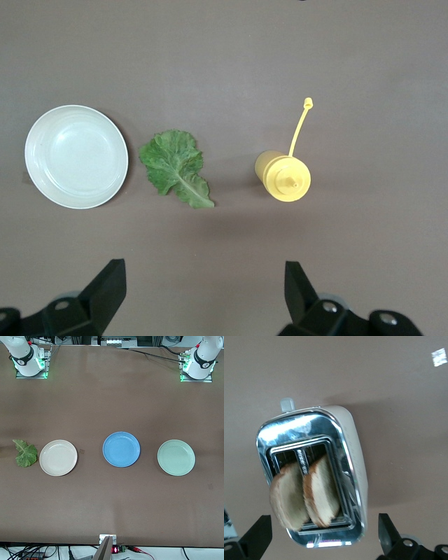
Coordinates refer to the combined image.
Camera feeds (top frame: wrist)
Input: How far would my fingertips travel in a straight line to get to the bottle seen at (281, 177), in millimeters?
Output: Roughly 220 mm.
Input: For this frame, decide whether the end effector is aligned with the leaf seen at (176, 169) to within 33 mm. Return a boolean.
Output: false
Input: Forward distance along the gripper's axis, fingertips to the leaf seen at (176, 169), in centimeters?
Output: I'd say 35.7 cm.
